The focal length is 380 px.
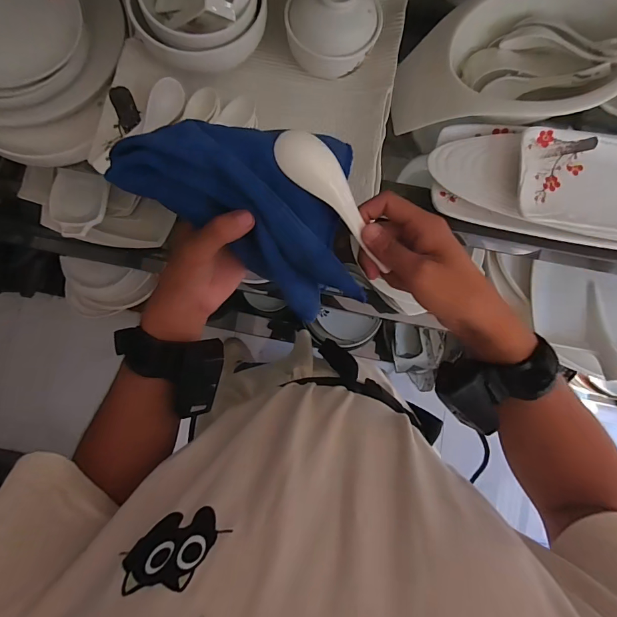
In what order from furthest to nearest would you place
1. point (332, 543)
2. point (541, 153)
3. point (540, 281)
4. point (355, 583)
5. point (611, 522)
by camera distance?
point (540, 281) → point (541, 153) → point (611, 522) → point (332, 543) → point (355, 583)

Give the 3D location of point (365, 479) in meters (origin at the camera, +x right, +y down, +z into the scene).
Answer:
(0.039, 0.117, 0.279)

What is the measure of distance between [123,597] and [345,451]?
0.531 ft

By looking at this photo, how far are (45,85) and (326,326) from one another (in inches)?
32.53

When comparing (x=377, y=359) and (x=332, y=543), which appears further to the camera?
(x=377, y=359)

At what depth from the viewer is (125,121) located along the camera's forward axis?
418 mm

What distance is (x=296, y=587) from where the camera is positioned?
0.658 feet

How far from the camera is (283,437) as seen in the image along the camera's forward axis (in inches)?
12.38

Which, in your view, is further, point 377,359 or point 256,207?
point 377,359

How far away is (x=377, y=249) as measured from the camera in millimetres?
293

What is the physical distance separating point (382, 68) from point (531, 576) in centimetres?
49.9

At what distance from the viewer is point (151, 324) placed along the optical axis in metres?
0.332

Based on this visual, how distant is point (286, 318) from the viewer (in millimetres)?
2291

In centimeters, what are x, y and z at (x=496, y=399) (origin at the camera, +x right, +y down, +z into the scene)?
(15.4, 7.3, 32.3)

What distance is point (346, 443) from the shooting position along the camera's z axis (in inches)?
12.39

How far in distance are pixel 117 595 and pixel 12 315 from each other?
1.645 metres

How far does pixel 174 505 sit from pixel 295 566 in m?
0.091

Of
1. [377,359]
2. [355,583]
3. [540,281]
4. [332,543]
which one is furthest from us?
[377,359]

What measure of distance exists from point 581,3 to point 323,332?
84.7cm

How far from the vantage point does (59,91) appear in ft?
1.499

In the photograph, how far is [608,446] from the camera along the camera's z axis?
0.339 m

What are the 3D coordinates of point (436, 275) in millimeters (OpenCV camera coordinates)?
(91, -25, 272)

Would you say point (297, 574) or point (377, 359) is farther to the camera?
point (377, 359)
